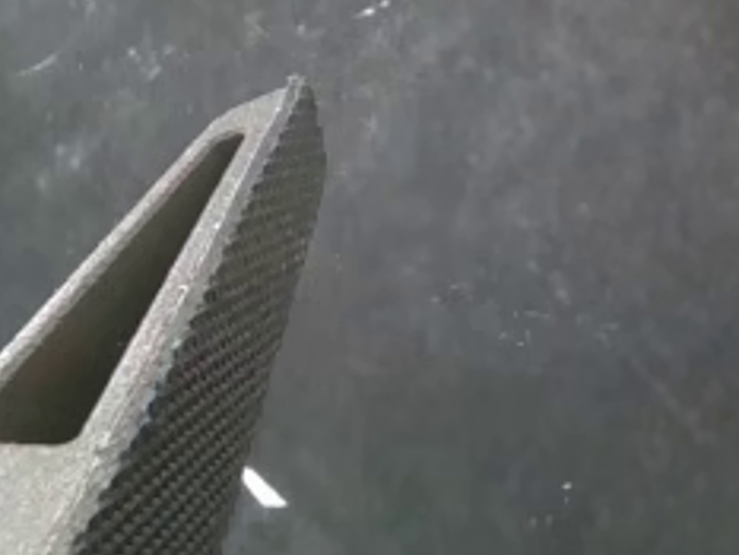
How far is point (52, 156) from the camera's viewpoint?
37.0 cm

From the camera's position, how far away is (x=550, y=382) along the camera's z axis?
280 millimetres

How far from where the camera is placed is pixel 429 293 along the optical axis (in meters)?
0.302

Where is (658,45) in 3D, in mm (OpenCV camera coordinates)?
(84, -68, 291)

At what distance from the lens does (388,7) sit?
0.332m

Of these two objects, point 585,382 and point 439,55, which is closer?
point 585,382

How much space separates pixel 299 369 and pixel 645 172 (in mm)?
114

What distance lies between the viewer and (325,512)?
0.977 feet

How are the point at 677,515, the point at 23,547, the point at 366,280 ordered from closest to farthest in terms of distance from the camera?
1. the point at 23,547
2. the point at 677,515
3. the point at 366,280

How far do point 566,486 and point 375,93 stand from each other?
0.439 feet

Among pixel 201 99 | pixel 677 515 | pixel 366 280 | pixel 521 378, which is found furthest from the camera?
pixel 201 99

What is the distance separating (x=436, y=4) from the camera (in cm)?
32.5

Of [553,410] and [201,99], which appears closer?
[553,410]

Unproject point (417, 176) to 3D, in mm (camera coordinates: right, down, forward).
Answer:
(15, -30, 313)

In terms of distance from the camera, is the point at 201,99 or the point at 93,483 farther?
the point at 201,99

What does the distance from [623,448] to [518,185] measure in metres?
0.081

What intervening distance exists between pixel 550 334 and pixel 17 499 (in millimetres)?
213

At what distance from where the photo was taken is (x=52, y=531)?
81mm

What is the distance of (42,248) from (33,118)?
48 millimetres

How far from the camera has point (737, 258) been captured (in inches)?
10.48

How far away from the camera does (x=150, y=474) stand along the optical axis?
0.091 meters

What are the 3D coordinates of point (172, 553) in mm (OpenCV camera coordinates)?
(-15, 23, 95)
